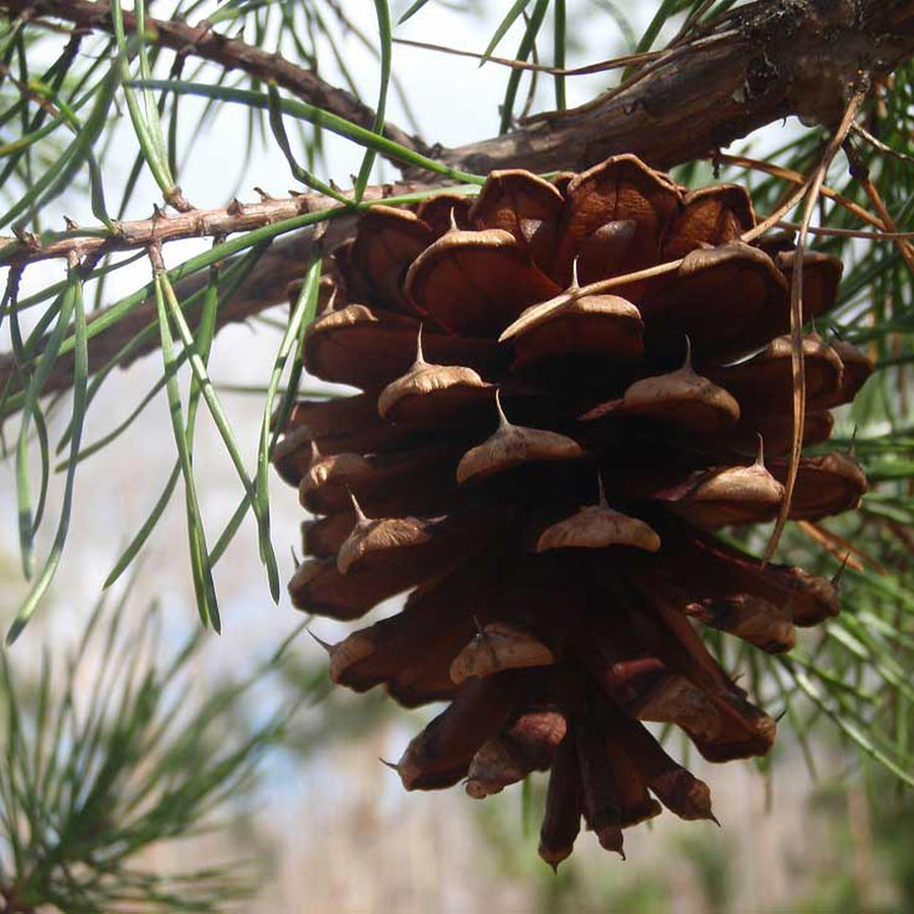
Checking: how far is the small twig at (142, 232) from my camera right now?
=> 14.3 centimetres
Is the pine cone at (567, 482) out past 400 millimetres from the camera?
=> No
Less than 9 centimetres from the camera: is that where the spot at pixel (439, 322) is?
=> No
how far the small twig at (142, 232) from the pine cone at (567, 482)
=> 4.1 centimetres
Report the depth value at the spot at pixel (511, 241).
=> 14.2 centimetres
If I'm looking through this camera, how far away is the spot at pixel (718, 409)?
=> 14.2 centimetres
